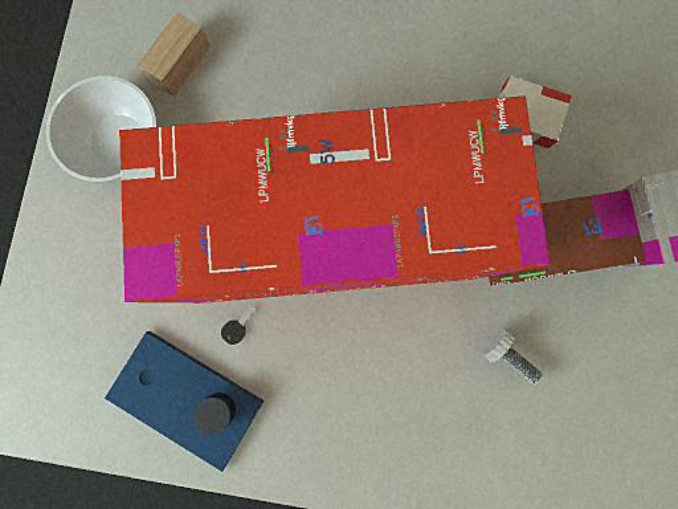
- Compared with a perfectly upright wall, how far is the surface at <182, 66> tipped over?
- 1 deg
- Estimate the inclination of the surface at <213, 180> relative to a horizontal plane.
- 0 deg
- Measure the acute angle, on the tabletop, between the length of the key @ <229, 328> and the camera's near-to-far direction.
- 41 deg
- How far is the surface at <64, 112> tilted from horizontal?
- 67 deg
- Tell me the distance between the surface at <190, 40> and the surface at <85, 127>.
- 4.7in
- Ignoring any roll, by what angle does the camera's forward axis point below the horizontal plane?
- 83 deg
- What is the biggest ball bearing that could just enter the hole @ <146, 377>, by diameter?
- 0.5in
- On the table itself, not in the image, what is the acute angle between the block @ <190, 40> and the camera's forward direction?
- 33 deg
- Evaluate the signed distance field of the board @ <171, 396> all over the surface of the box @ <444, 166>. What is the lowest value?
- 1.7in
